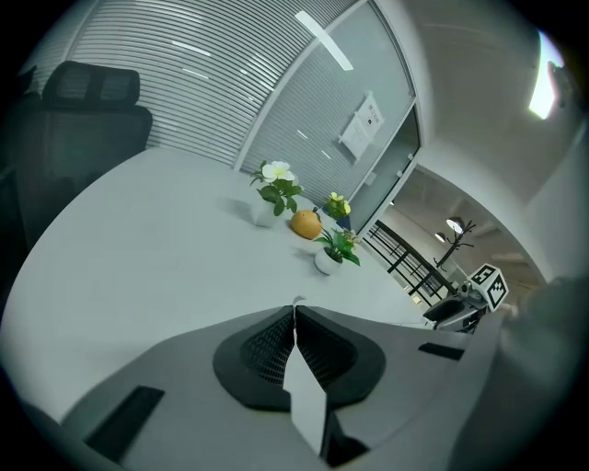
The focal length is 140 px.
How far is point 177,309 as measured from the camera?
102 millimetres

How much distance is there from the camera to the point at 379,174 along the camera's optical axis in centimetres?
184.6

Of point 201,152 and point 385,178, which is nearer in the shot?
point 201,152

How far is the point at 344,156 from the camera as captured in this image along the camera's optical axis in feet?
3.220

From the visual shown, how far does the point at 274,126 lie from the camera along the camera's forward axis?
2.054 feet

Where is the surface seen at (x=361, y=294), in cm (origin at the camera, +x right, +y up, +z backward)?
(16.7, -13.8, -30.9)

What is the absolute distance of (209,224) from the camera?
8.98 inches

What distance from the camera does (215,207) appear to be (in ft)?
0.934

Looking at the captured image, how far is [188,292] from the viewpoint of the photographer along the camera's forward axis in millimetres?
122

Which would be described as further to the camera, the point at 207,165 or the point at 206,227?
the point at 207,165

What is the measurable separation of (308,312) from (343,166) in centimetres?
121.8

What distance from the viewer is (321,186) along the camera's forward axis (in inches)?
42.30

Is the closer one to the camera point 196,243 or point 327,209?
point 196,243

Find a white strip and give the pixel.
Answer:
(304, 396)

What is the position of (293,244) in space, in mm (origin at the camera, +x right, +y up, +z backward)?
(0, -14, -339)

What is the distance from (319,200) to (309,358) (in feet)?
3.889

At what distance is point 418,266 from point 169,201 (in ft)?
9.217

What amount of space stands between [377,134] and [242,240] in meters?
1.443
